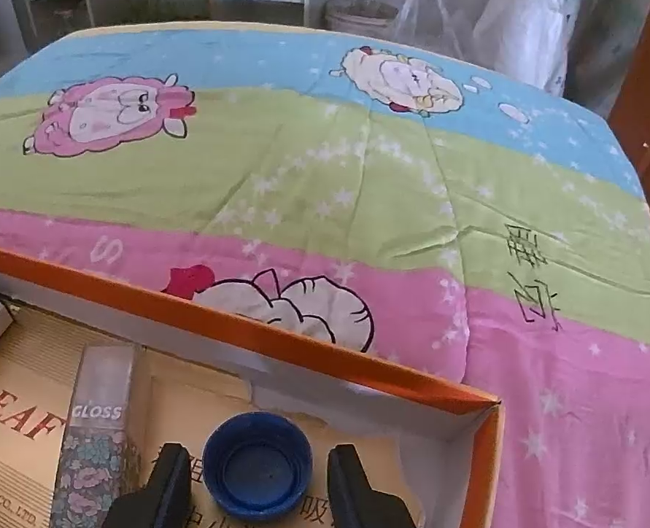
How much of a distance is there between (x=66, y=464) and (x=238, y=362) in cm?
5.9

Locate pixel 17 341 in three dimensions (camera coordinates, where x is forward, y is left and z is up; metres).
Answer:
(0.139, 0.115, -0.025)

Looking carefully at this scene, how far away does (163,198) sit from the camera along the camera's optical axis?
0.654ft

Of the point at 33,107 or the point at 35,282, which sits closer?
the point at 35,282

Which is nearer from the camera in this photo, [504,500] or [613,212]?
[504,500]

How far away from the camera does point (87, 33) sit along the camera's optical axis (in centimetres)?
37.4

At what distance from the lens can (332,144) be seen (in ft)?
0.774

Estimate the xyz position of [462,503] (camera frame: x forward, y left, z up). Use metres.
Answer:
(0.102, -0.038, -0.061)

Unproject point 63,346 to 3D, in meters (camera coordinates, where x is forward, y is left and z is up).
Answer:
(0.140, 0.093, -0.027)

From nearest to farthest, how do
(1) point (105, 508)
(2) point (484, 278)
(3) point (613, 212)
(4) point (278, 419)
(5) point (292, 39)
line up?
(1) point (105, 508) < (4) point (278, 419) < (2) point (484, 278) < (3) point (613, 212) < (5) point (292, 39)

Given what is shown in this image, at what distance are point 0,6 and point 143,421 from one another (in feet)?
9.209

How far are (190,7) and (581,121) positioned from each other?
5.302ft

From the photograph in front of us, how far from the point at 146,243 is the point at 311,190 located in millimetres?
78

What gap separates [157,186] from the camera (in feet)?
0.674

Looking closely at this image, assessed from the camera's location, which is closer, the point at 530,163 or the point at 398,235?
the point at 398,235

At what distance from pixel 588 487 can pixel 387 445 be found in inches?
3.25

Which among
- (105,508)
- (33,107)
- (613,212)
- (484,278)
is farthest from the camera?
(33,107)

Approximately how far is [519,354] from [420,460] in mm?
67

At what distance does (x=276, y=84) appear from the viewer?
278 millimetres

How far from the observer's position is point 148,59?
31.2 cm

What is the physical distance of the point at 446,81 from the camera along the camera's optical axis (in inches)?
12.39

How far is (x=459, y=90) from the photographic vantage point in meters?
0.308

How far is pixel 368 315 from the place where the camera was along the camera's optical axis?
166 millimetres
